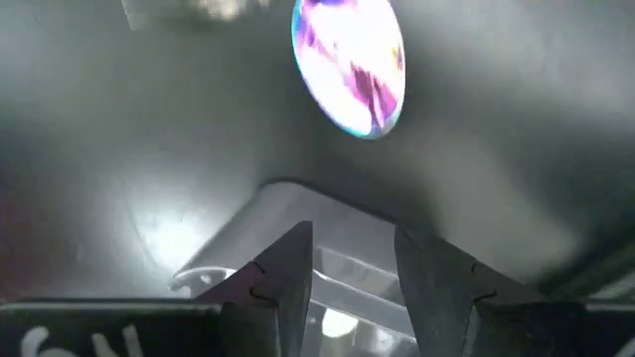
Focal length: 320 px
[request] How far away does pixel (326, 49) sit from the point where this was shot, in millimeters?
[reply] 125
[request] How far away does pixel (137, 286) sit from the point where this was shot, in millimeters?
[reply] 237
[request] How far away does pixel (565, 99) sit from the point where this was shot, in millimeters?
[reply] 143
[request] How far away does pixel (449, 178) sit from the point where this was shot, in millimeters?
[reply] 167
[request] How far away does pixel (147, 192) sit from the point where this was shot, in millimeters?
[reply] 198
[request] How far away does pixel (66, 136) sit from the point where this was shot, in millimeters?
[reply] 188
